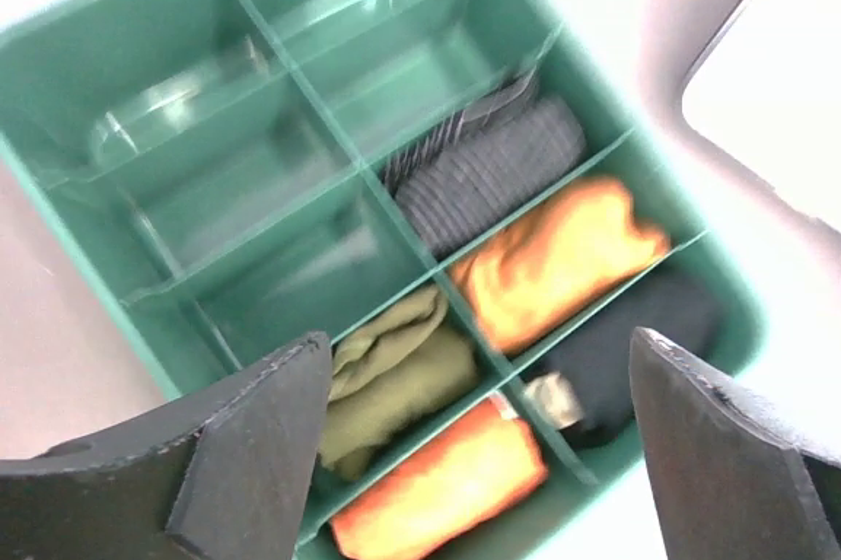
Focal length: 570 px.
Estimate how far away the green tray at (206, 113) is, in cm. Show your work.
Real span ≈ 22.6 cm
Edges: (155, 375), (593, 71)
Apparent span = √((593 − 155)² + (375 − 71)²) = 533 px
Depth = focal length × real span ÷ apparent span = 570 × 22.6 ÷ 533 = 24.2 cm
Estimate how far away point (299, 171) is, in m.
0.311
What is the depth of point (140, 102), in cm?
29.4
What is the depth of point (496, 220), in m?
0.268
